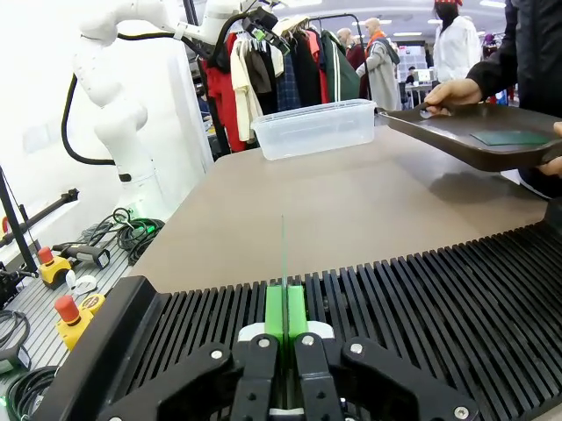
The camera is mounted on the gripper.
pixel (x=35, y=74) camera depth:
146.6 cm
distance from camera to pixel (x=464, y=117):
55.8 cm
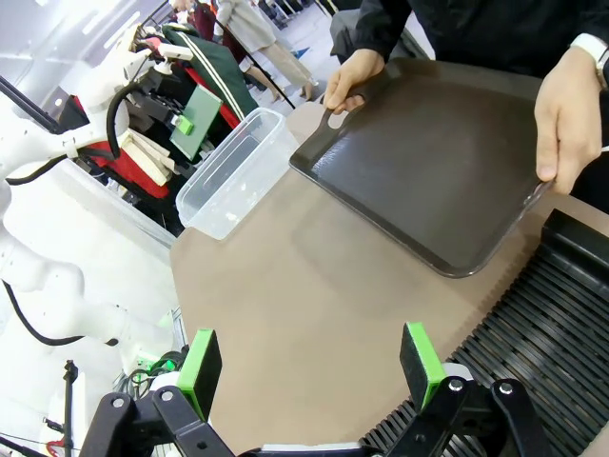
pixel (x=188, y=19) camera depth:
284.1 cm
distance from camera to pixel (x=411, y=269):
43.8 cm
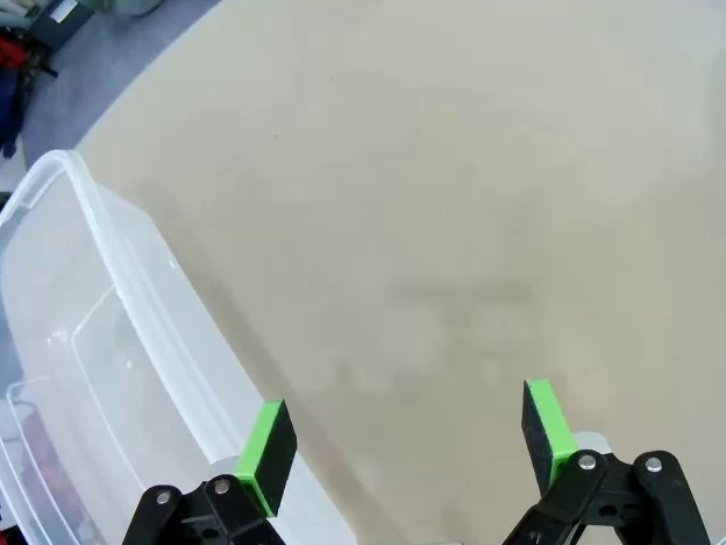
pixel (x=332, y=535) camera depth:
20.6 cm
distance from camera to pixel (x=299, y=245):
26.9 cm
